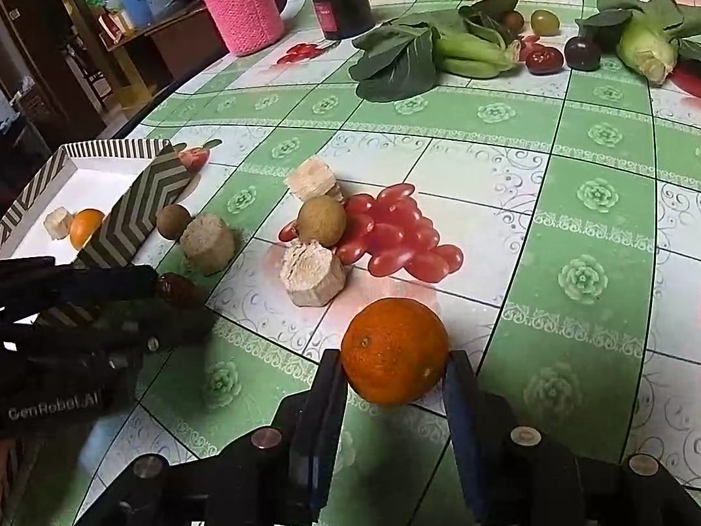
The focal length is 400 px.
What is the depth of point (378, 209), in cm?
19.6
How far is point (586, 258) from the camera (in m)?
0.15
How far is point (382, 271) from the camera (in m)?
0.17
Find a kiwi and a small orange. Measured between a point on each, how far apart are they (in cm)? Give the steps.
Kiwi: at (321, 219), depth ≈ 17.4 cm
Small orange: at (393, 346), depth ≈ 10.4 cm
Offset in the image plane ≈ 5.1 cm
Depth offset = 17.4 - 10.4 = 7.0 cm
Straight-line distance = sqrt(offset in the image plane^2 + depth offset^2) = sqrt(5.1^2 + 7.0^2) = 8.7 cm
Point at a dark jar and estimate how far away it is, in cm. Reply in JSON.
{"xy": [342, 4], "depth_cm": 34.4}
